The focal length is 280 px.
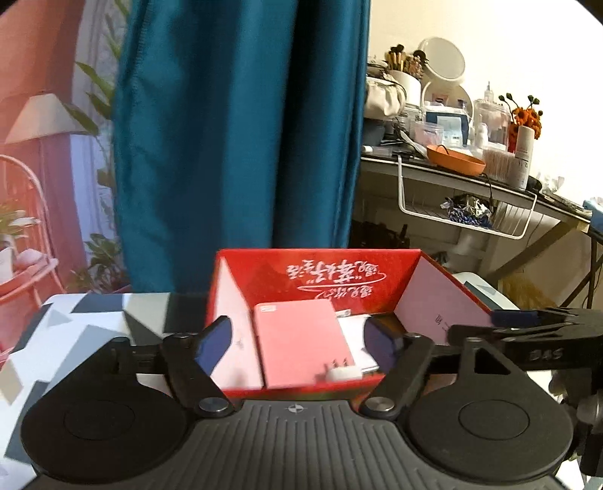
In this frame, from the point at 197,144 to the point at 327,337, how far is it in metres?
0.31

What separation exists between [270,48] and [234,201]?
0.23 metres

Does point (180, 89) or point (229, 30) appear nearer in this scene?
point (229, 30)

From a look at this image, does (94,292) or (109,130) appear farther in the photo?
(94,292)

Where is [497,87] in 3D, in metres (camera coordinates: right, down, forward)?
(0.777, -0.644, 0.732)

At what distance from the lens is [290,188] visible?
0.46 m

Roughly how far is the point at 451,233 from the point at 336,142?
2.924 feet

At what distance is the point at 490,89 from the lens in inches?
29.39

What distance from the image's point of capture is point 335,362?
0.32 meters

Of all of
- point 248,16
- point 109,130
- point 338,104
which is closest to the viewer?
point 248,16

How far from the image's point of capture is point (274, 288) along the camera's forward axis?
391 mm

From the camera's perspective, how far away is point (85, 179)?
66.2 cm

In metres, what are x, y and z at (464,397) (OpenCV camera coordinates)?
(0.043, 0.036, 0.055)

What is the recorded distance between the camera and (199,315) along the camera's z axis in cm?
43.2

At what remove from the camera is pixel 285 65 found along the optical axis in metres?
0.33

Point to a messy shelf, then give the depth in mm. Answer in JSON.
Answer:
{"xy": [452, 177], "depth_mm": 538}

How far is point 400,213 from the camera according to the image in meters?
1.10

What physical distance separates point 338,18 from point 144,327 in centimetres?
57.4
